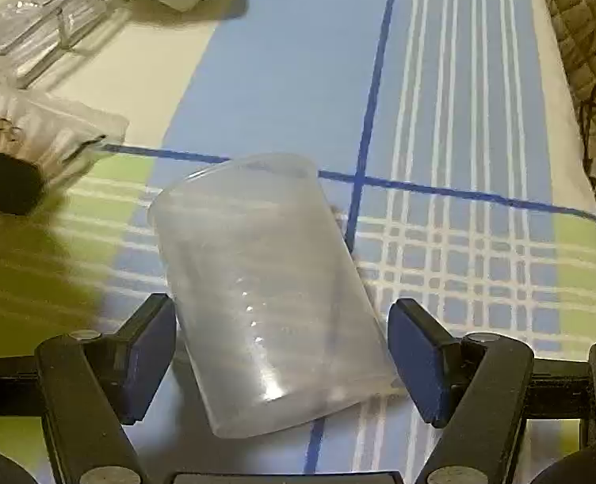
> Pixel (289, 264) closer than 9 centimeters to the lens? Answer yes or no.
No
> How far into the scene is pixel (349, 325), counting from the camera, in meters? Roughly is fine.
Around 0.14 meters
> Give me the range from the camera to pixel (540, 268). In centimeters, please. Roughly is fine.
Around 19 centimeters
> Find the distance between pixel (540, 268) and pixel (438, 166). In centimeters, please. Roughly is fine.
Around 5 centimeters
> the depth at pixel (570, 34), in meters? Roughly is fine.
Around 0.53 meters
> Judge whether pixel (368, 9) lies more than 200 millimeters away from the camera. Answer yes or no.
Yes
